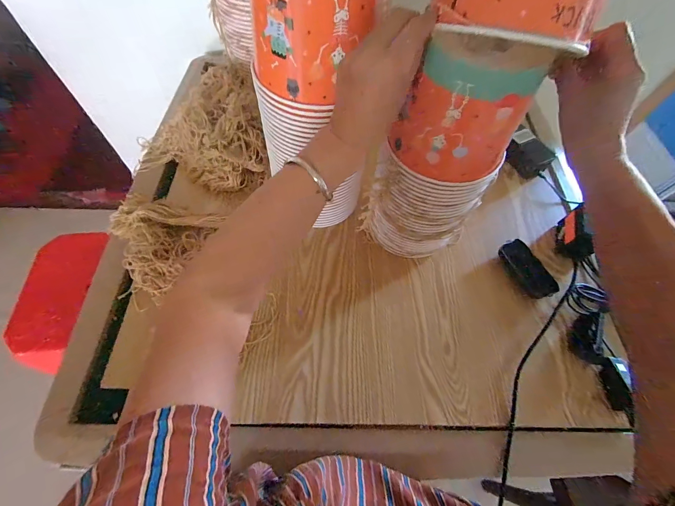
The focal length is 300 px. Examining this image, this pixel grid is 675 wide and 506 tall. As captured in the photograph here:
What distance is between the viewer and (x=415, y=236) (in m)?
0.483

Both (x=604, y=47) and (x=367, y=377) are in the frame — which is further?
(x=367, y=377)

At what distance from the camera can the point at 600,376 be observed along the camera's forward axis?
1.472ft

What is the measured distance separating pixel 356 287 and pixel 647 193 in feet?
1.221

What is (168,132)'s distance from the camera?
0.608 m

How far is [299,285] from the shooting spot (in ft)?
1.710

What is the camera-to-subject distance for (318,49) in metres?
0.301

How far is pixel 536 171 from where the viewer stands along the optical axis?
2.091 feet

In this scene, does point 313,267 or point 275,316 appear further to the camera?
point 313,267

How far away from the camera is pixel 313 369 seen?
18.08 inches

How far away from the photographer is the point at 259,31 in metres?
0.315

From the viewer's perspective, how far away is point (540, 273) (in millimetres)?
526

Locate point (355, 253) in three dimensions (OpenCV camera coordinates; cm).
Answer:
(3.4, 0.1, 54.9)

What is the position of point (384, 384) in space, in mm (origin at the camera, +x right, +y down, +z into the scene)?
(71, 197, 452)

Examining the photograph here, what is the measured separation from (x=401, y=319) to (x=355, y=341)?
86 mm

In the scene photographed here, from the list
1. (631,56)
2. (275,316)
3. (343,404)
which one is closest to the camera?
(631,56)

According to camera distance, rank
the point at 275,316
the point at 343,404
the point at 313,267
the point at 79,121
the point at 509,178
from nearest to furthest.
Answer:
the point at 343,404, the point at 275,316, the point at 313,267, the point at 509,178, the point at 79,121

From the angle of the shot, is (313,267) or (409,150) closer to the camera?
(409,150)

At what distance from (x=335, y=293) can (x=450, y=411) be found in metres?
0.245

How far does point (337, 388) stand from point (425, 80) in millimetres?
414

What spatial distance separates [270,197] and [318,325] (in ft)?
0.861

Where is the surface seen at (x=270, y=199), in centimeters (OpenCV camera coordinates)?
(-12.9, -10.3, 58.2)

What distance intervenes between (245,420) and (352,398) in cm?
15.1
